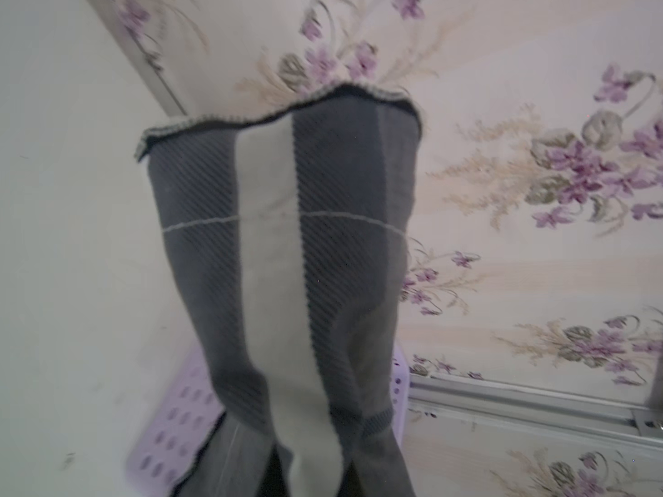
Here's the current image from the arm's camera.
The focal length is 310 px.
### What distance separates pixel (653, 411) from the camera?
38.6 centimetres.

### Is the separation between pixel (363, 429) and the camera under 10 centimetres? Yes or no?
Yes.

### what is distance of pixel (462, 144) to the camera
26.4 centimetres.

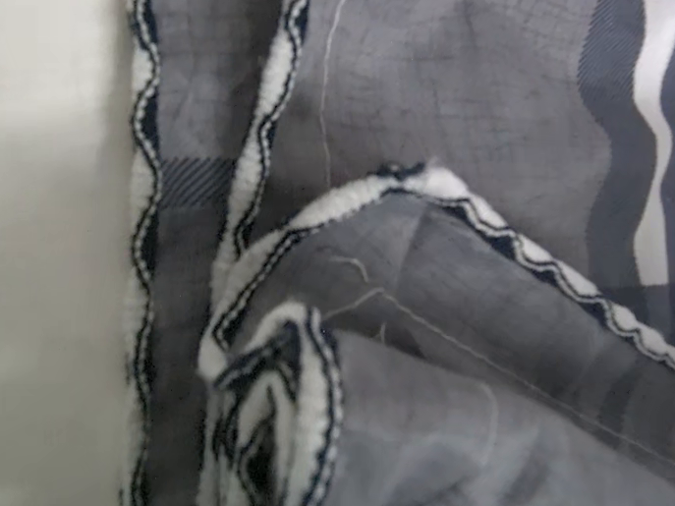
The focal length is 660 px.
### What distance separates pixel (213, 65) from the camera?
10.3 centimetres.

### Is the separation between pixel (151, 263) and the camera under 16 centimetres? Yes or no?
Yes.

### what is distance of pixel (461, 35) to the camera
12.9 centimetres.

